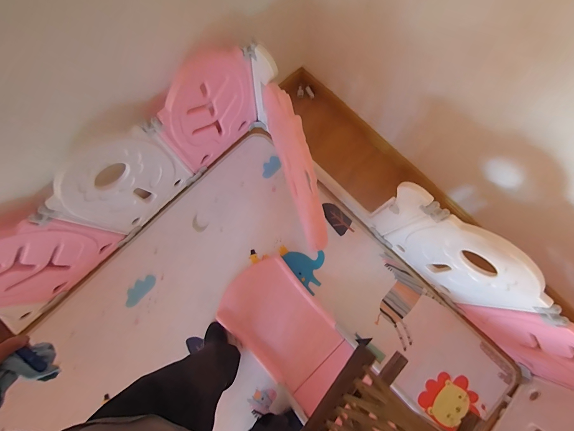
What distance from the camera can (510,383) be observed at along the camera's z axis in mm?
1183

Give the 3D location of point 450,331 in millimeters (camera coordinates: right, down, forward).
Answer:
(679, 481, 1232)

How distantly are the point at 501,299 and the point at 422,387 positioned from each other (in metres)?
0.523

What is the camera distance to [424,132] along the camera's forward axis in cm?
117.4

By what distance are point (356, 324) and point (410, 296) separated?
0.260 meters

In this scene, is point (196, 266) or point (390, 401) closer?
point (390, 401)

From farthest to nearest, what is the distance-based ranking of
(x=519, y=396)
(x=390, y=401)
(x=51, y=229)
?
(x=519, y=396), (x=51, y=229), (x=390, y=401)

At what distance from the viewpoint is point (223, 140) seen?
1.293m

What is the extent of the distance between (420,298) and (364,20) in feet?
3.707

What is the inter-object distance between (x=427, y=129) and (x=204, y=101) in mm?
842

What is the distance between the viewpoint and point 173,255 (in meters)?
1.278

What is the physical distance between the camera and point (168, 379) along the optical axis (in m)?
0.670

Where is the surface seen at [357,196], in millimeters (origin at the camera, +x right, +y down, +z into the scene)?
(342, -94, 1428)

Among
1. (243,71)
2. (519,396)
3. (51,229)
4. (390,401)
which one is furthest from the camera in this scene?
(519,396)

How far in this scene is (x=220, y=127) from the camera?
1.206 m

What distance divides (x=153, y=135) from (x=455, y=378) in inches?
56.81

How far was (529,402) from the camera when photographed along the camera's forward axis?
109.4cm

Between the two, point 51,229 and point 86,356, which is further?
point 86,356

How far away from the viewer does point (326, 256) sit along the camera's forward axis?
1.303 m

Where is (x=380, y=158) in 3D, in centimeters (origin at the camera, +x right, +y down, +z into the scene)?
(42.5, -25.8, 134.0)

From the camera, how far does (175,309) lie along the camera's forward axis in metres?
1.234

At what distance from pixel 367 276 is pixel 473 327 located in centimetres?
48.0

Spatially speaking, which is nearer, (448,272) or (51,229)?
(51,229)
